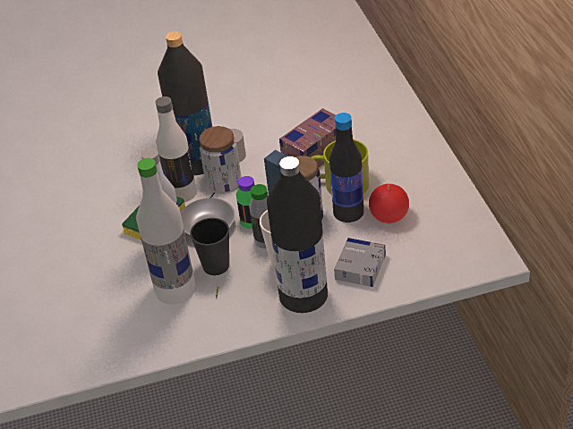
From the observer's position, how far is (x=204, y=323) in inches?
71.02

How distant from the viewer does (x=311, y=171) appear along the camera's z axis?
1.878 m

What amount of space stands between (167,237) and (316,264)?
10.10 inches

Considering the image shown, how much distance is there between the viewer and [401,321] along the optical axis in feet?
8.847

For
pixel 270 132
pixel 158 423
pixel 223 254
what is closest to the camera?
pixel 223 254

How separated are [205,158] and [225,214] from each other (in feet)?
0.379

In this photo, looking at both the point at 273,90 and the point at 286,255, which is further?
the point at 273,90

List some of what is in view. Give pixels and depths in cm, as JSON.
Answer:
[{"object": "box", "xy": [360, 262], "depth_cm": 184.3}, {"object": "bottle", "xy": [163, 239], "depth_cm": 173.5}]

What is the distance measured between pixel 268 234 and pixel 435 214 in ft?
1.161

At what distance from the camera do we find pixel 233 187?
6.722 feet

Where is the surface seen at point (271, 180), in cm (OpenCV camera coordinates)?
(-2.9, -6.6, 200.3)

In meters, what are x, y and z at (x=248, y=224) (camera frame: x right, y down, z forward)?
(-0.073, 0.020, 1.966)

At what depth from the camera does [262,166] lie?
2.106 m

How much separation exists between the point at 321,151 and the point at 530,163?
1.353 feet

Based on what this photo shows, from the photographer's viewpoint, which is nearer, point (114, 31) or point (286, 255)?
point (286, 255)

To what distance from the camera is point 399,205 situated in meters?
1.906

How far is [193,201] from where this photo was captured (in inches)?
79.06

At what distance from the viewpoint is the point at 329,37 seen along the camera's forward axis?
243.3 cm
